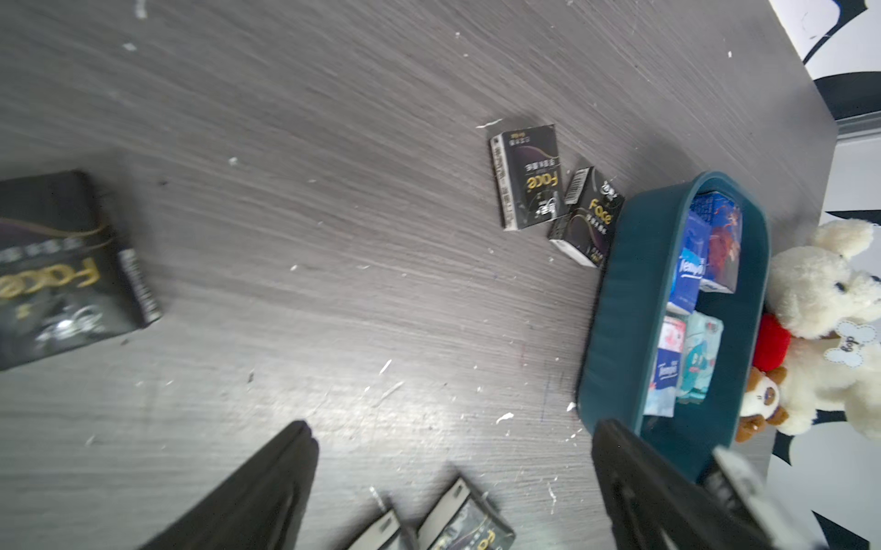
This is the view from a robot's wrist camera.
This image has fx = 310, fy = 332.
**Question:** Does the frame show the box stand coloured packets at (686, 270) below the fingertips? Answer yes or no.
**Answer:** No.

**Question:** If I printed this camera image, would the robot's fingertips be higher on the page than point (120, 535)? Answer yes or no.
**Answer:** Yes.

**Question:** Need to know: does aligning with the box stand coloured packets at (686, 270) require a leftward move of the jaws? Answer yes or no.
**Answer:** no

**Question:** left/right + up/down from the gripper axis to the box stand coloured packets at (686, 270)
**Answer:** Move the gripper 18.7 cm right and 2.4 cm down.

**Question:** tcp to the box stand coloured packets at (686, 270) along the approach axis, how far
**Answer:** 15.0 cm ahead.

